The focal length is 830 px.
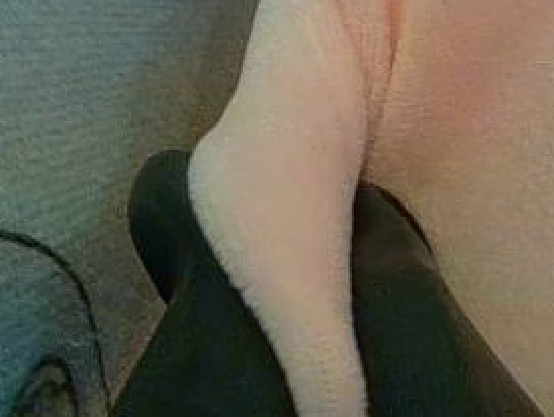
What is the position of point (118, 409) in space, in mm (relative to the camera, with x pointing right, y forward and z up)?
(-12, 65, -16)

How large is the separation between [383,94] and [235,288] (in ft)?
0.114

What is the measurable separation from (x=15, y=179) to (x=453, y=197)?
50 millimetres

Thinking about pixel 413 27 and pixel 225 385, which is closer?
pixel 225 385

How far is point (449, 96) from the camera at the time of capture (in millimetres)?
92

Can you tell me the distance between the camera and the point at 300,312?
2.55 inches

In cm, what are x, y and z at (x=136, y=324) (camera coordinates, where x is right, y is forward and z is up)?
(-1.9, 11.1, -1.6)

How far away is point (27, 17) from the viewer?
10.2 centimetres

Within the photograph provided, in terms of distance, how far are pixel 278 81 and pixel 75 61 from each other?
3.2 centimetres

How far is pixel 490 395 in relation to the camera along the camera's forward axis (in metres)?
0.063

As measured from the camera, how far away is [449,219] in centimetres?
9.1

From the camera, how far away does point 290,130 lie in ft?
0.277

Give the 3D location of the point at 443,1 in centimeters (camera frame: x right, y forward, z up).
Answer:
(1.9, 9.4, 2.3)

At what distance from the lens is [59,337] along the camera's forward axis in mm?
99

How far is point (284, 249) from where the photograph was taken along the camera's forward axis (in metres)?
0.069

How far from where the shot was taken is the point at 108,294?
4.19 inches

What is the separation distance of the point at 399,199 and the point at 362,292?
0.054 ft
